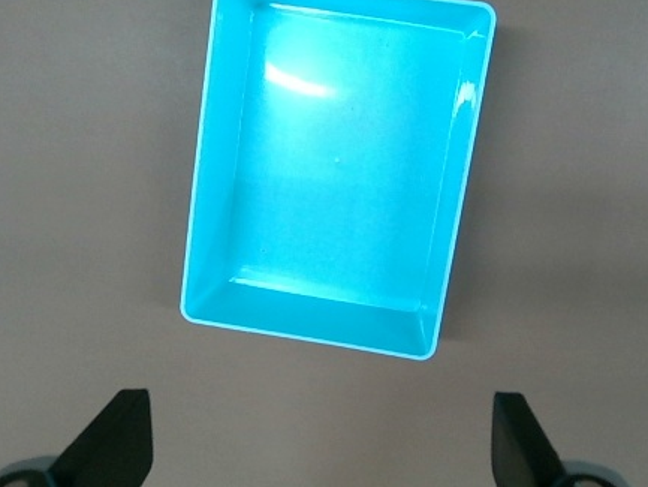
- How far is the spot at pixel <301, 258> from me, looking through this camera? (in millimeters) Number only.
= 635
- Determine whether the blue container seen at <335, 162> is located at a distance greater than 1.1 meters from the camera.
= no
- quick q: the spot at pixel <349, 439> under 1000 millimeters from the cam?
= yes
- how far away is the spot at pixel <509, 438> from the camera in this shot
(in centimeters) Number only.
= 13.3
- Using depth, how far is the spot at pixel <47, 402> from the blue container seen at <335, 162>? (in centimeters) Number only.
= 43.9
